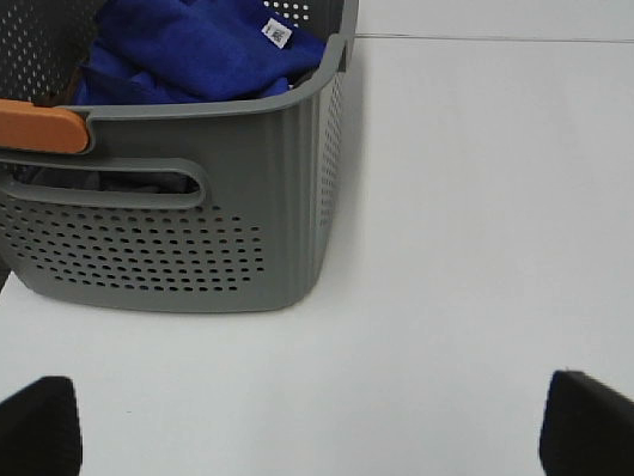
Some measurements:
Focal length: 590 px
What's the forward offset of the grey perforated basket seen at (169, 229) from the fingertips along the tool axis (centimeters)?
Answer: 23.8 centimeters
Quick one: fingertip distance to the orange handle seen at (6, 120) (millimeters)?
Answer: 243 millimeters
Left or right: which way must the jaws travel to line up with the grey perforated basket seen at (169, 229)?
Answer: left
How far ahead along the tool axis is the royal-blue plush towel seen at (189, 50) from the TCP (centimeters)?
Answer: 41.1 centimeters
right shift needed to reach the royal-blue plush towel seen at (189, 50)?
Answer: no
